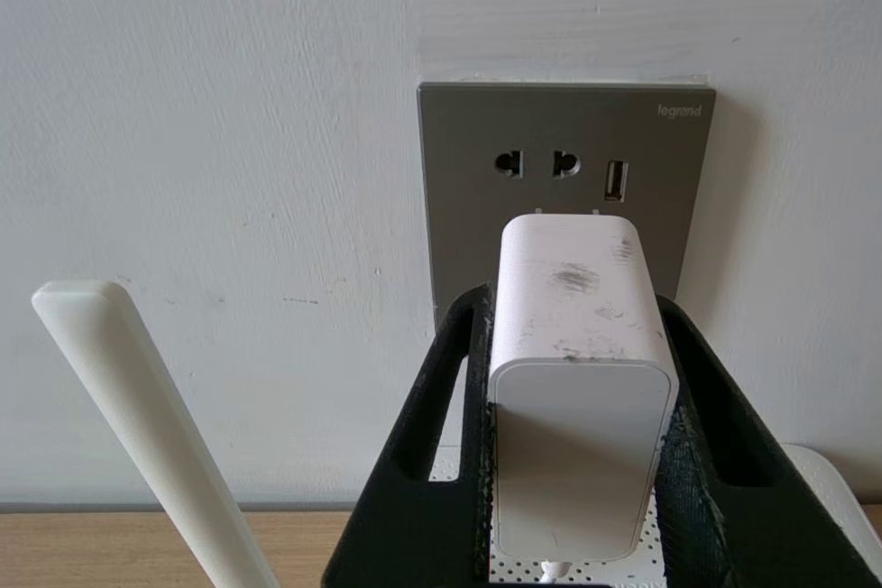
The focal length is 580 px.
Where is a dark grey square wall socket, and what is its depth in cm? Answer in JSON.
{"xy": [478, 208], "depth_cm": 18.3}
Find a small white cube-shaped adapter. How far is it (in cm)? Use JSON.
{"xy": [579, 397], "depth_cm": 9.2}
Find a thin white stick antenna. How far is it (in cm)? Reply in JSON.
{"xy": [161, 459], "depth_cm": 11.6}
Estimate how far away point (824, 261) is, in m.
0.203
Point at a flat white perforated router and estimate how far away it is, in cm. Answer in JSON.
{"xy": [847, 506], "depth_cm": 22.4}
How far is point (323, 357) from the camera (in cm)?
22.6
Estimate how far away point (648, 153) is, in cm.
17.5
